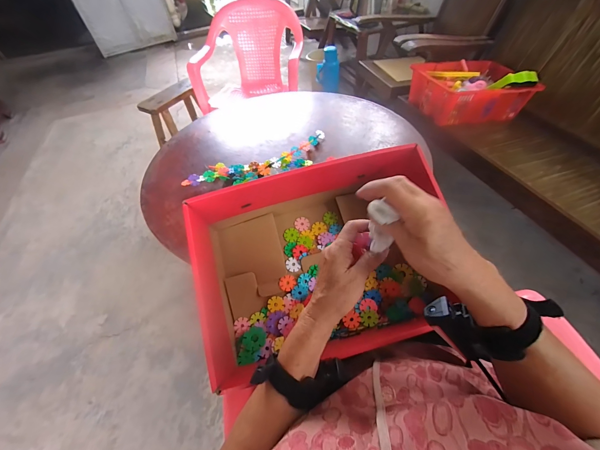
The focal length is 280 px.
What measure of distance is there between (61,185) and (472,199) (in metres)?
2.17

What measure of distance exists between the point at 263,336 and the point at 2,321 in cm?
124.0

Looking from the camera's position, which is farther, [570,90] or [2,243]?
[2,243]

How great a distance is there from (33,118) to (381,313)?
111.28 inches

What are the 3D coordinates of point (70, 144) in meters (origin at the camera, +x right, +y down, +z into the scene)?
(-1.517, -0.531, 1.855)

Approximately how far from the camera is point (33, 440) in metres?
0.84

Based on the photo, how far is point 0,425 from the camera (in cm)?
87.1

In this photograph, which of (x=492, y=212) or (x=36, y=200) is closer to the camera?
(x=492, y=212)

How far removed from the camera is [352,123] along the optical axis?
0.89 m

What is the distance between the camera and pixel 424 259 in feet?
0.85

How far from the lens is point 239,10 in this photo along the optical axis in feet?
4.33

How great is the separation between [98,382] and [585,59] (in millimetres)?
2070

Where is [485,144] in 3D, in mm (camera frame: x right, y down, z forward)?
(716, -312, 1068)

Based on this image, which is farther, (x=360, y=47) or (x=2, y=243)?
(x=360, y=47)

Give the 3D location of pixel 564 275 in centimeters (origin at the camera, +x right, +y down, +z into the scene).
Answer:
(99.1, 18.8, 103.5)

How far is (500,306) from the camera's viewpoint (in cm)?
24.9

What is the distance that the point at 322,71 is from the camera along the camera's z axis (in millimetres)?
1803

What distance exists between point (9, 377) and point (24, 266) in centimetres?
52.5

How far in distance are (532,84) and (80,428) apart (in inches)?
78.01

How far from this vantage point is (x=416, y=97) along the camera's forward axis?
4.083 ft

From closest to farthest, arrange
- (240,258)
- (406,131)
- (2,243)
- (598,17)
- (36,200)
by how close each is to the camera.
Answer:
(240,258), (406,131), (598,17), (2,243), (36,200)

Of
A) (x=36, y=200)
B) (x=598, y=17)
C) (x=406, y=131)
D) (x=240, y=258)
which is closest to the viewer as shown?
(x=240, y=258)

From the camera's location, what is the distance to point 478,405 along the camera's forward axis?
0.24 metres
